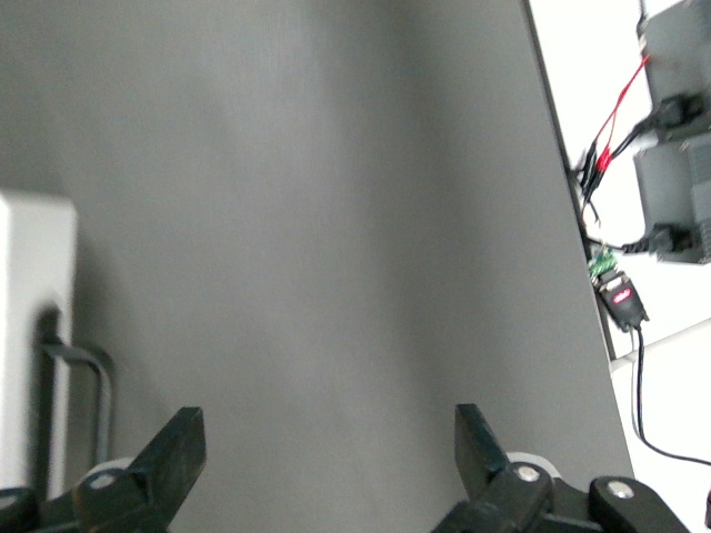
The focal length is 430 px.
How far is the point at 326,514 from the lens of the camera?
0.415m

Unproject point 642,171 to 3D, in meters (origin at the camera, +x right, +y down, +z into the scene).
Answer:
(0.352, -0.124, 0.529)

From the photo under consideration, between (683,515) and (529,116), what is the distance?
1.917ft

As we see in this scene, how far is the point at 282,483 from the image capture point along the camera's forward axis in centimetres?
40.2

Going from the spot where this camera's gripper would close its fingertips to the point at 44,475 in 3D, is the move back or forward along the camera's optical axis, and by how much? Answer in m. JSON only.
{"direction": "forward", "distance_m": 0.084}

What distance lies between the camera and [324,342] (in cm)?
39.4

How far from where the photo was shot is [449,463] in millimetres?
437

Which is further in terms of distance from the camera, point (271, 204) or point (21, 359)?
point (271, 204)

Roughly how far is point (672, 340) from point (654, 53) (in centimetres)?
36.0

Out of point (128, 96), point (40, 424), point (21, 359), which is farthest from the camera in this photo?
point (128, 96)

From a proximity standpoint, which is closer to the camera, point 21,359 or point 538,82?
point 21,359

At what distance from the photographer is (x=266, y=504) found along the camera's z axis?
40.1 centimetres

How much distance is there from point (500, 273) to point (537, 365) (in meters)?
0.108

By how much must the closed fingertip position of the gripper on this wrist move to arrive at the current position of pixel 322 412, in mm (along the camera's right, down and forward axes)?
(-24, 70, 237)

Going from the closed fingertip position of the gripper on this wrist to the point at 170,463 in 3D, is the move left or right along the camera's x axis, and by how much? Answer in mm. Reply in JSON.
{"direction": "left", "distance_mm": 44}

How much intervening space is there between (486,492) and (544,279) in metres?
0.373

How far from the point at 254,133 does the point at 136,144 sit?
0.094 metres

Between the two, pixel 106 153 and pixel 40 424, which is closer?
pixel 40 424

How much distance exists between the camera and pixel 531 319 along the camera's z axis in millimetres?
438

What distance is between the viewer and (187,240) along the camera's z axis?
359 mm

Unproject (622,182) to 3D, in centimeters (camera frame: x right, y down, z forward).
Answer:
(32.8, -11.0, 53.1)

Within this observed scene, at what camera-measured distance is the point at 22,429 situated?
0.740ft

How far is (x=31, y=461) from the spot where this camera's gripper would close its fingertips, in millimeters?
189

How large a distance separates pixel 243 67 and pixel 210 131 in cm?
6.0

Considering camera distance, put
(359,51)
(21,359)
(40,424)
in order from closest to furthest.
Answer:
(21,359) → (40,424) → (359,51)

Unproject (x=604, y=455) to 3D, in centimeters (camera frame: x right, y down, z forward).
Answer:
(27.6, 20.7, 47.8)

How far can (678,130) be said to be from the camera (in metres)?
0.493
